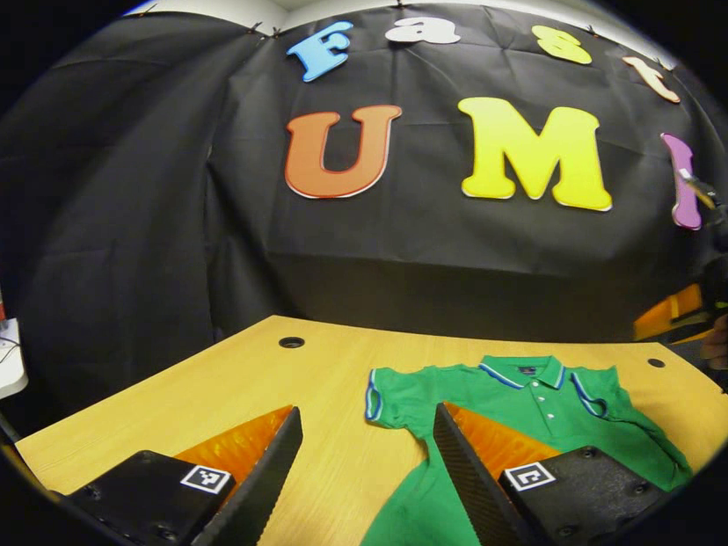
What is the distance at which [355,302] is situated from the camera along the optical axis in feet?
2.085

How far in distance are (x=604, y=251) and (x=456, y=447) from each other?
590mm

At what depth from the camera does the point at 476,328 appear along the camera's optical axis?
1.847 ft

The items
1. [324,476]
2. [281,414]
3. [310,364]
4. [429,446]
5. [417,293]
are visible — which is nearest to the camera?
[281,414]

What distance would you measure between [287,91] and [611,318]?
43.88 inches

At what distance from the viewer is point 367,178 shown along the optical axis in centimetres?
61.1

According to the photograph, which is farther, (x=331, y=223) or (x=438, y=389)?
(x=331, y=223)

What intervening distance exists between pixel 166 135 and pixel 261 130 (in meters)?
0.284

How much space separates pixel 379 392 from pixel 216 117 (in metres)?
0.947

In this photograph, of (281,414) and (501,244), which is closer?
(281,414)

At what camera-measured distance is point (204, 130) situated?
0.645 meters

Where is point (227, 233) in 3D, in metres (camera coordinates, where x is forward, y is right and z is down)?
(0.720, -0.384, -0.132)

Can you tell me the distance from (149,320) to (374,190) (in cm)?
67.4

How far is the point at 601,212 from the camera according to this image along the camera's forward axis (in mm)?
427

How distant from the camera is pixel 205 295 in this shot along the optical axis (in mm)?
706

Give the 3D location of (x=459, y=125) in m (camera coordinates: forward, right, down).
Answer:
(0.539, 0.213, -0.392)

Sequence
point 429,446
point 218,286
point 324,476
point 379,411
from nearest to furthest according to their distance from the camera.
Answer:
point 324,476, point 429,446, point 379,411, point 218,286

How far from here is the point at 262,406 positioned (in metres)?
0.311

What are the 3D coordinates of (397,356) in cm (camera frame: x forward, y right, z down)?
(48.4, 6.1, 17.1)

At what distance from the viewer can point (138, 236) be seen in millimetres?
532

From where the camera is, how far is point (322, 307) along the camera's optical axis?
0.664m

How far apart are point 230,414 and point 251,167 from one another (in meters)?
0.667

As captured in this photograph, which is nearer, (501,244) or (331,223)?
(501,244)
